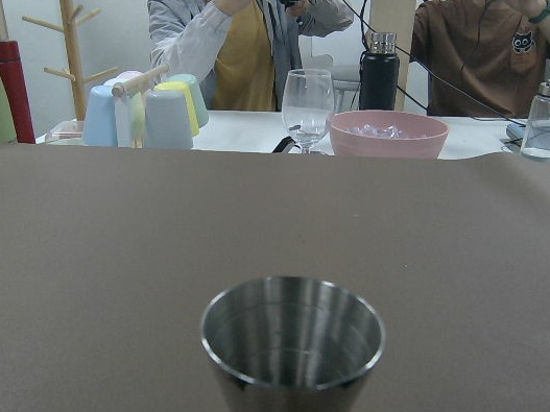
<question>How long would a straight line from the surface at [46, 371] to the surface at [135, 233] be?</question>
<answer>17.1cm.</answer>
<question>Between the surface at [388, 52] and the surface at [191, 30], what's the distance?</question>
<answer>44.3cm.</answer>
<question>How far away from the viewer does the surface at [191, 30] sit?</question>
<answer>109.2cm.</answer>
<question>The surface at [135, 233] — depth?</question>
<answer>42.3cm.</answer>
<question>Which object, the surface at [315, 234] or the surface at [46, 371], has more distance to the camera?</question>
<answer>The surface at [315, 234].</answer>
